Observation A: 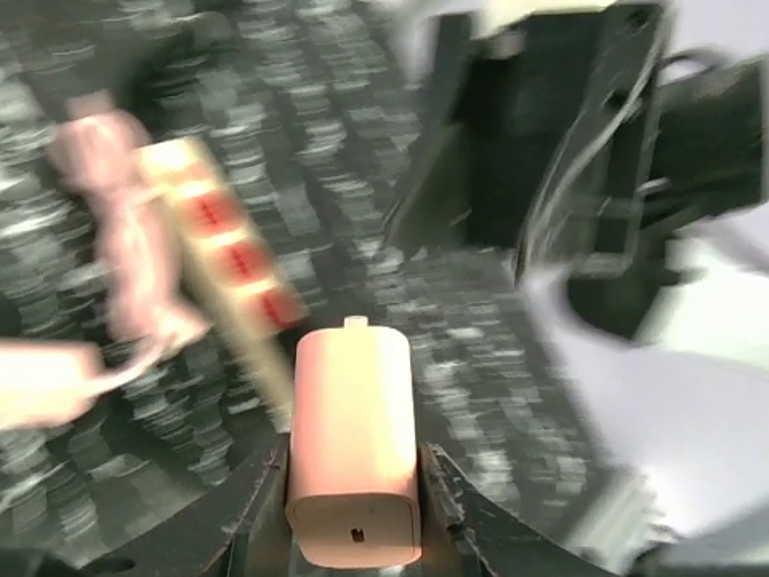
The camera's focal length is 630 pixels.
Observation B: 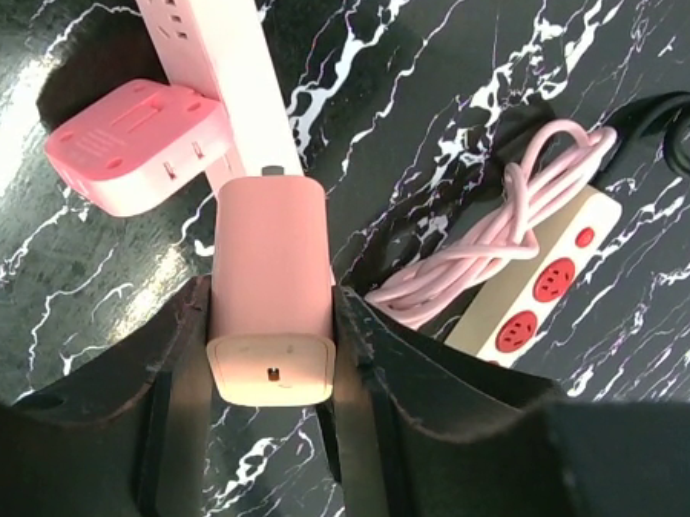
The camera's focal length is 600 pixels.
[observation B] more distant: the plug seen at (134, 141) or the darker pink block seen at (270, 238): plug
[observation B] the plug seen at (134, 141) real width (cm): 6
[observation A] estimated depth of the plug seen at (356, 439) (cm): 13
